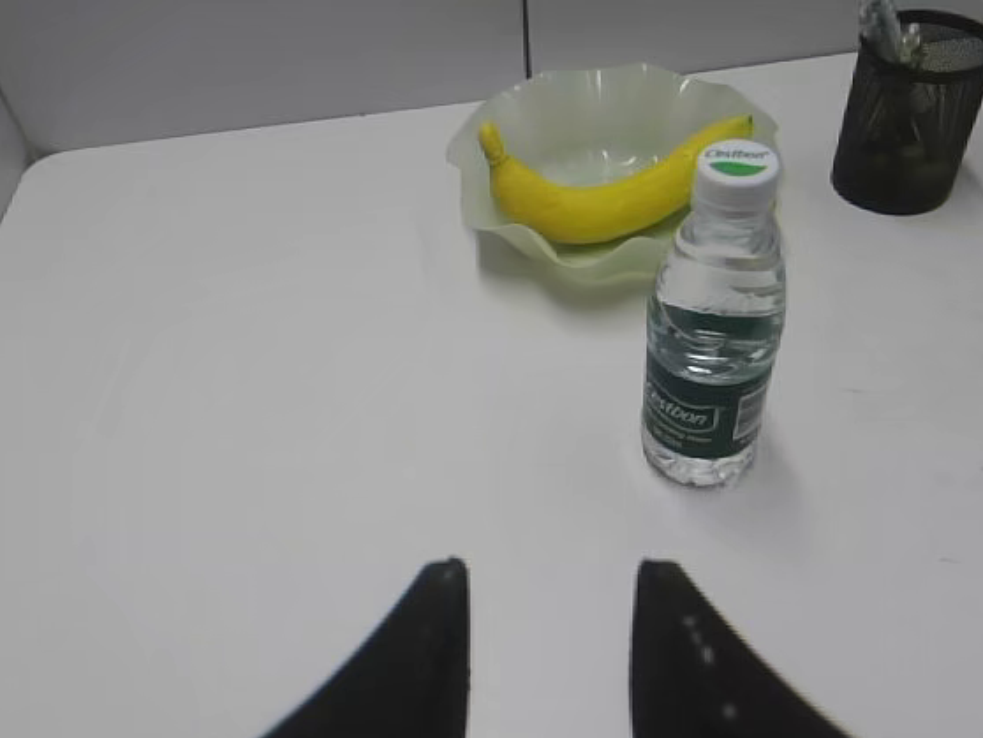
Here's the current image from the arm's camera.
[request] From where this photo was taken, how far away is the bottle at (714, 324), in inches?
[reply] 14.1
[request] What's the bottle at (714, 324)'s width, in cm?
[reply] 5.7
